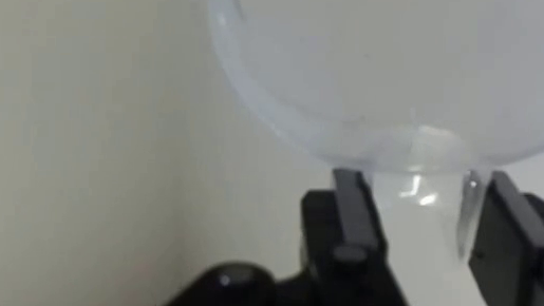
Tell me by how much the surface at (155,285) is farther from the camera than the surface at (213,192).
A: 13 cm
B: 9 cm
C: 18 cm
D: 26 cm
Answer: D
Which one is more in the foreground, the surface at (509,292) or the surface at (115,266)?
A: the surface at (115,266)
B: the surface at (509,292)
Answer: B
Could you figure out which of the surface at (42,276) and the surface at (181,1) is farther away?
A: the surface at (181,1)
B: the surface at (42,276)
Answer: B
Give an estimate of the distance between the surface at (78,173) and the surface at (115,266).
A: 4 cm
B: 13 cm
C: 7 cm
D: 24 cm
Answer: D
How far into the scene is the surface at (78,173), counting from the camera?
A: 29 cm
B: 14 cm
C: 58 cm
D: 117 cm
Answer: D
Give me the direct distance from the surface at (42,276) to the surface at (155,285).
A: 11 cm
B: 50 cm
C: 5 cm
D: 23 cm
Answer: D
